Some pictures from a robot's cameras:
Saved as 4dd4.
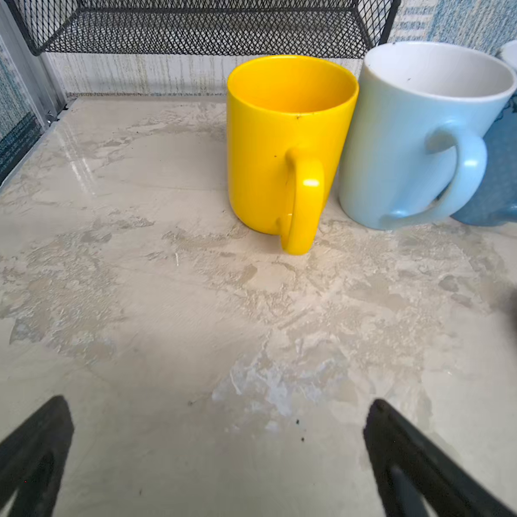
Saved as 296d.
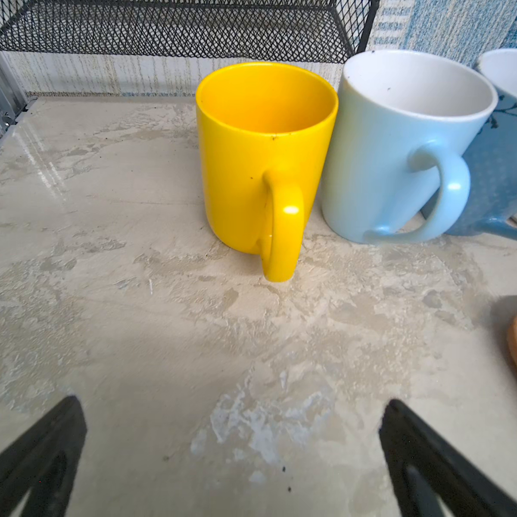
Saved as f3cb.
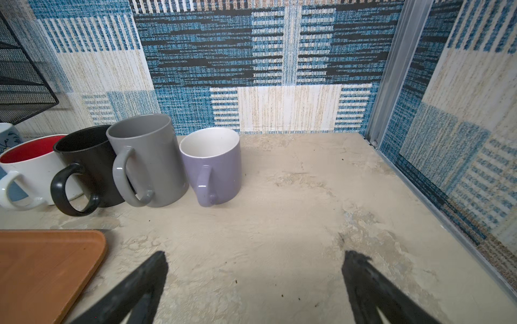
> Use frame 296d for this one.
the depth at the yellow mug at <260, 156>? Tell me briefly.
Close to 5.7 inches.
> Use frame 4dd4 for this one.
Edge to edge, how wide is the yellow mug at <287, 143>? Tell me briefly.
About 2.9 inches, judging by the image.
